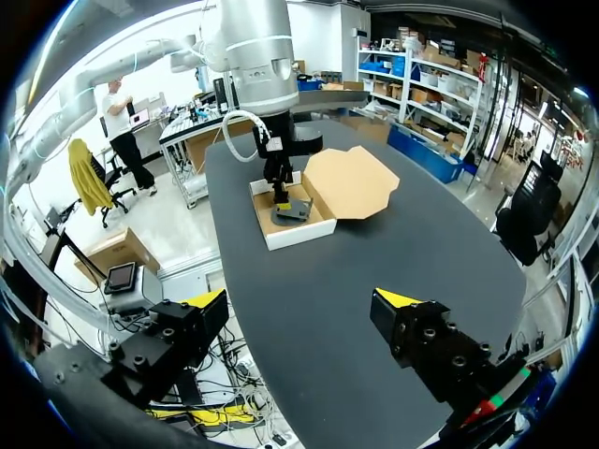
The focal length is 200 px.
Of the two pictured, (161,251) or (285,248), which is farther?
(161,251)

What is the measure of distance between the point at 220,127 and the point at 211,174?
3.211 feet

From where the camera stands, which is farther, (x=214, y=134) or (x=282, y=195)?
(x=214, y=134)

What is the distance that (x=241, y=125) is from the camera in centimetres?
151.6

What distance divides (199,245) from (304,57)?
11.475ft

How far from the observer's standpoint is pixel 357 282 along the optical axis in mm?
331

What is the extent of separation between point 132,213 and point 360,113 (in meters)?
3.551

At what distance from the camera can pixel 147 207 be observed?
1.760 meters

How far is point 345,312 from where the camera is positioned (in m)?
0.295

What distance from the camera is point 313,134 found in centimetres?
32.7

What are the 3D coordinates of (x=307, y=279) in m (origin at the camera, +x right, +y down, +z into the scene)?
(0.010, 0.096, 0.341)

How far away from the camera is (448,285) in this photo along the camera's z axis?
30.6 cm

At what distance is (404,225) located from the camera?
42.3 centimetres

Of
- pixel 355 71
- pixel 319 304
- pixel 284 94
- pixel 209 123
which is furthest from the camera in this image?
pixel 355 71

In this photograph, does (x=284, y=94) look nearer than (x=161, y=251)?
Yes

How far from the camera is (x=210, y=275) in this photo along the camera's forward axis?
1167 millimetres

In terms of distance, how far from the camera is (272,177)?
1.150 feet

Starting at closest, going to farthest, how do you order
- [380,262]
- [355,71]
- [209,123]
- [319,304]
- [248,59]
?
[248,59], [319,304], [380,262], [209,123], [355,71]

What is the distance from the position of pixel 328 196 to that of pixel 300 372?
0.351 meters

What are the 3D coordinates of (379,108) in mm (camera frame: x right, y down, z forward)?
(1348, -2009, 2790)

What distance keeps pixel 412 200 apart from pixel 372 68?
3.502 meters

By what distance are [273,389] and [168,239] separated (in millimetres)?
1645

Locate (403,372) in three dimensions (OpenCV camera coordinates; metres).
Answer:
(0.159, 0.230, 0.211)
